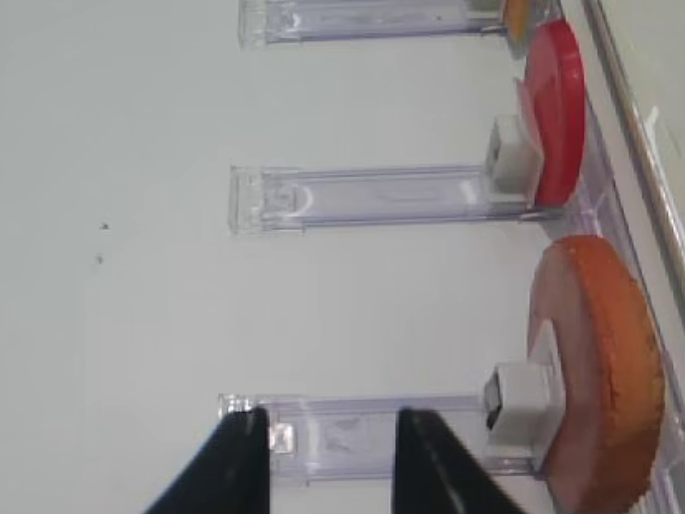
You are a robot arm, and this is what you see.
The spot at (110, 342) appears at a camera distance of 34.2 cm.
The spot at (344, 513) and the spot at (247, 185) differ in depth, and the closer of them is the spot at (344, 513).
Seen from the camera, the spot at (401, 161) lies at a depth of 39.3 cm.
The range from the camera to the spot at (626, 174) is 37.2 cm.
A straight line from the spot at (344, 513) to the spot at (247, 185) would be 16.7 cm long.
